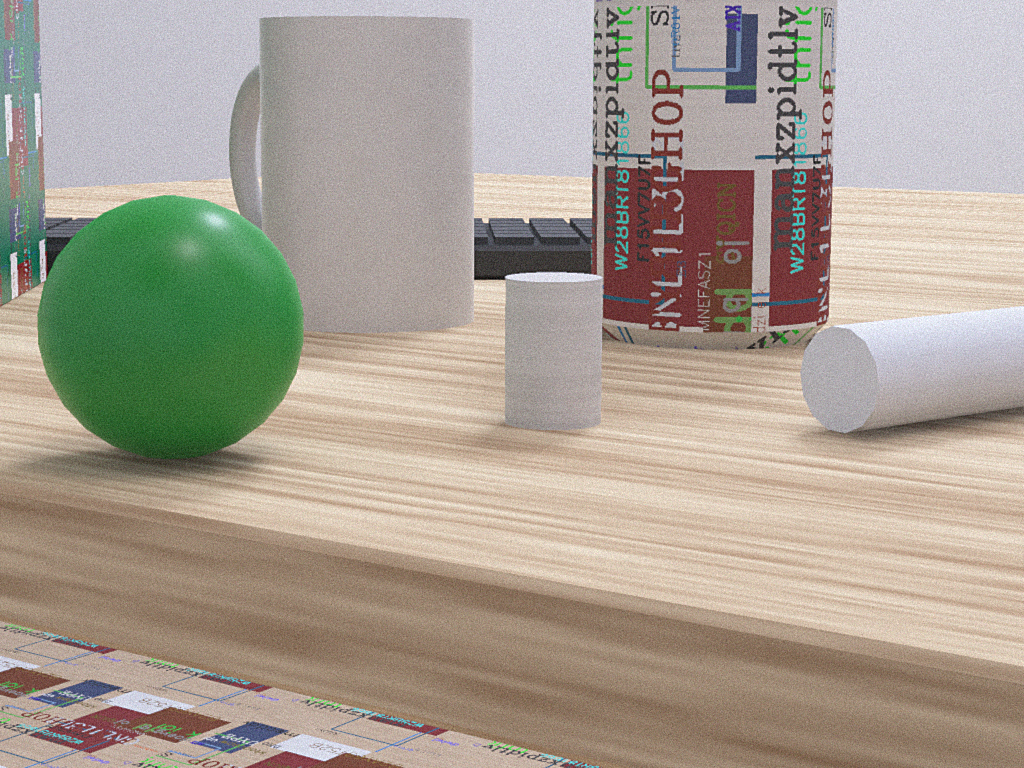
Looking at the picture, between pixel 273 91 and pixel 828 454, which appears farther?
pixel 273 91

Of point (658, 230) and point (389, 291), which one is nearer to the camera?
point (658, 230)

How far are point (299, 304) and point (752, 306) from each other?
21.0 centimetres

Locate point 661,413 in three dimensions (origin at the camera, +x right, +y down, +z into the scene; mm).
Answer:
(37, 7, 491)

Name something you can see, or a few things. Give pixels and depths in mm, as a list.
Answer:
- ball (170, 327): 400 mm
- cylinder (553, 350): 464 mm

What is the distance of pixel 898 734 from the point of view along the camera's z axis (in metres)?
0.29

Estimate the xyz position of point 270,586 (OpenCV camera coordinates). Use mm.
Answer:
(-44, 37, 363)

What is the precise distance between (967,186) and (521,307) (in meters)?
3.22

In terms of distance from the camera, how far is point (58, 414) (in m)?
0.49

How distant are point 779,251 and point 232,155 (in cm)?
21.7

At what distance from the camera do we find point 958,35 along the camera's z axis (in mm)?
3526

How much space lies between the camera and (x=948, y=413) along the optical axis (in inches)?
18.58

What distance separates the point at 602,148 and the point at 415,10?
3238mm

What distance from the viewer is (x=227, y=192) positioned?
55.64 inches

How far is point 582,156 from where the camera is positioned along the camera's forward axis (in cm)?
373.8

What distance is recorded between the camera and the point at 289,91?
639 mm

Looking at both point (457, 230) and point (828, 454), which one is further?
point (457, 230)

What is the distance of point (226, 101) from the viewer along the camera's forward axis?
12.832 feet
